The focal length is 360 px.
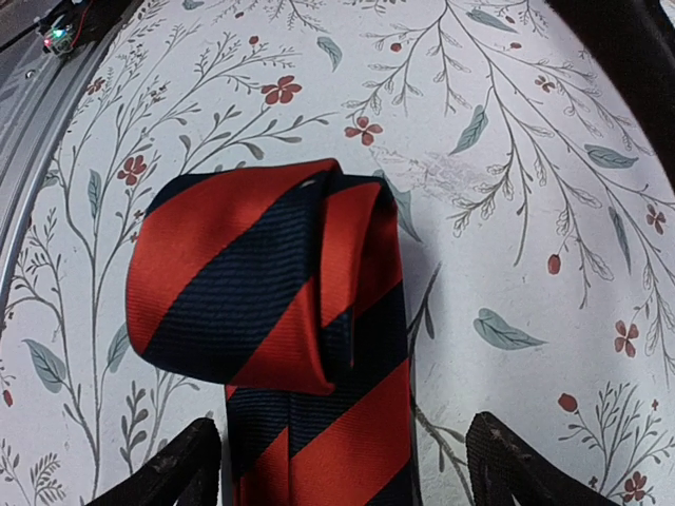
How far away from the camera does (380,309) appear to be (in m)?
0.11

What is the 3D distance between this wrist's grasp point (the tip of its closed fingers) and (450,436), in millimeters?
33

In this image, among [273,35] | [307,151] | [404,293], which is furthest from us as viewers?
[273,35]

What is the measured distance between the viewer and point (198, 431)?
0.08m

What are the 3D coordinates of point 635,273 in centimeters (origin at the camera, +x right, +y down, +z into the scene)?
(12.0, 0.9, 11.1)

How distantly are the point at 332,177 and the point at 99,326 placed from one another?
0.351 feet

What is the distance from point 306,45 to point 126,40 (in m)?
0.14

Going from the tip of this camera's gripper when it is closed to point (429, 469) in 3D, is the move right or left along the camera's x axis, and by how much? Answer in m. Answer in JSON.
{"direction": "right", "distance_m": 0.026}

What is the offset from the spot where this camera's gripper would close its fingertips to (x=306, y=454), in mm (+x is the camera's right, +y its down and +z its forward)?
(-10, 4, -6)

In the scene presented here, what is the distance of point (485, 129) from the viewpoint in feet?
0.46

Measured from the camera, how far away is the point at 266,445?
0.09 metres

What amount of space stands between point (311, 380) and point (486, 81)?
15.8cm

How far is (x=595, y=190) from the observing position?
12.6 centimetres

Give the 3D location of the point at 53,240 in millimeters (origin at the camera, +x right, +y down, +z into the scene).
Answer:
(-133, -4, 131)

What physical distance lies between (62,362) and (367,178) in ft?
0.44

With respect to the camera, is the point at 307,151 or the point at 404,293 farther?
the point at 307,151

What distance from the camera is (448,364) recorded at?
105 millimetres

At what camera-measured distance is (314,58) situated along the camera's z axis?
163 mm

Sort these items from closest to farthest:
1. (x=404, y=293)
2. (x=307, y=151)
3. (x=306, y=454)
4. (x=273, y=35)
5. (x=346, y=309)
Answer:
(x=346, y=309), (x=306, y=454), (x=404, y=293), (x=307, y=151), (x=273, y=35)

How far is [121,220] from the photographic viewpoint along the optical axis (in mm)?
132

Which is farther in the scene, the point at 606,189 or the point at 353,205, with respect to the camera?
the point at 606,189

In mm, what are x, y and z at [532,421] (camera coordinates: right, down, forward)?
(62, 55, 95)

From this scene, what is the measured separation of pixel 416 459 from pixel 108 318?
11.9 cm

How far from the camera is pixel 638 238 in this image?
0.382ft

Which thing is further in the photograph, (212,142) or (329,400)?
(212,142)

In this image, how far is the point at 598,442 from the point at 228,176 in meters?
0.14

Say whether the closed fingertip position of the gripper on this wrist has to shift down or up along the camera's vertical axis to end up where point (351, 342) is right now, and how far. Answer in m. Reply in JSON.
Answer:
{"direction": "up", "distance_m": 0.035}
